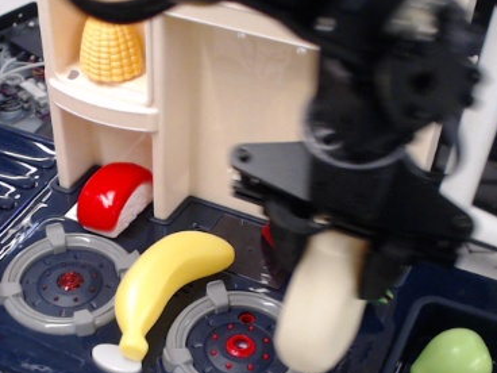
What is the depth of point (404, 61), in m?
0.238
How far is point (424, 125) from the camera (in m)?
0.276
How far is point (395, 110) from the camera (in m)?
0.258
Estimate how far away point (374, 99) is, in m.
0.262
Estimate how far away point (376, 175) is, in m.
0.300
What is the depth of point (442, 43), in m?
0.241
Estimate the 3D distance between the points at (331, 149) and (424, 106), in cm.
3.6
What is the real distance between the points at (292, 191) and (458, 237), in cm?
6.8
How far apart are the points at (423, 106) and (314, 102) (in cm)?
4.2
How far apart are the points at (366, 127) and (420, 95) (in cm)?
2.1
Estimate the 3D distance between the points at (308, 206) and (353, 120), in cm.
8.3
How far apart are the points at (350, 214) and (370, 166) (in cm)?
4.3
